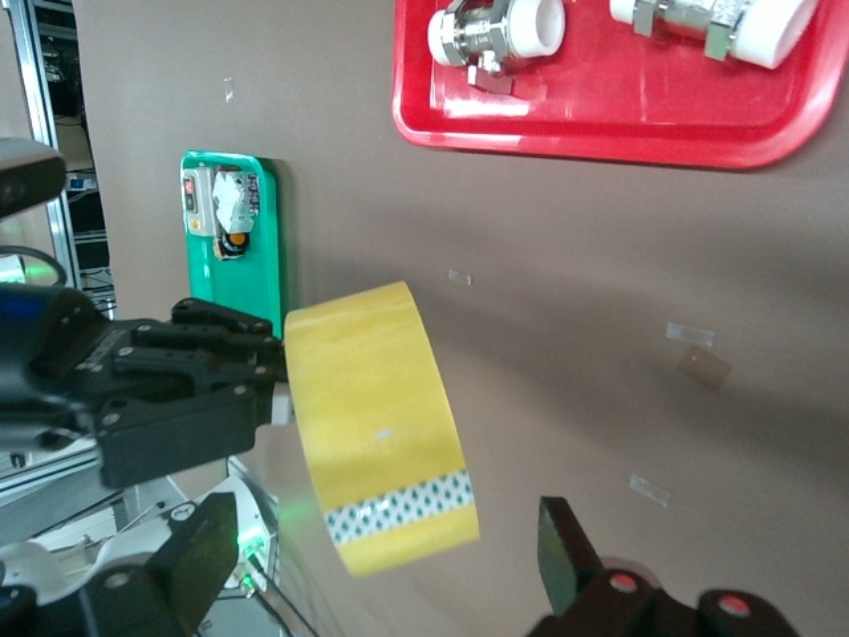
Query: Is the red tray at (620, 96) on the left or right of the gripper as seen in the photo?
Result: Right.
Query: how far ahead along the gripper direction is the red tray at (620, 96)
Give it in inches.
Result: 8.4in.
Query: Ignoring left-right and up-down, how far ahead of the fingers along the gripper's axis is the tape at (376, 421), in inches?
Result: 1.4in.
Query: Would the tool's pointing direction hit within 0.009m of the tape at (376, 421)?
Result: No.
